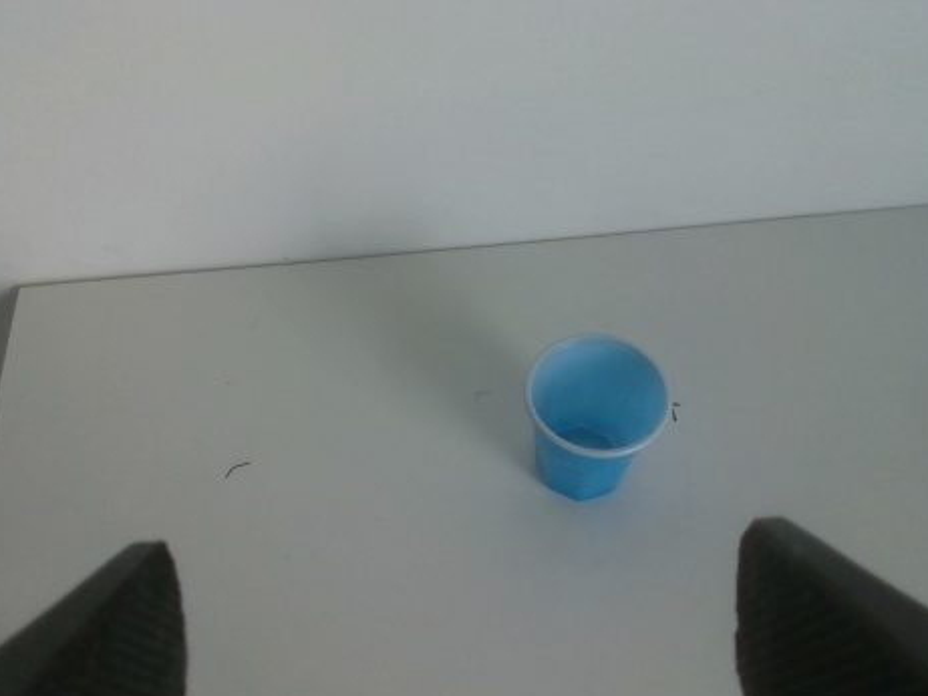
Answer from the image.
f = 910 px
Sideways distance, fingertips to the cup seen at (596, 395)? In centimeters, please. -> right: 8.2 cm
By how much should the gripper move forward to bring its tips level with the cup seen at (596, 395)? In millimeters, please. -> 352 mm
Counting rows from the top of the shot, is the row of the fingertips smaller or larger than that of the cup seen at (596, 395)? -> larger
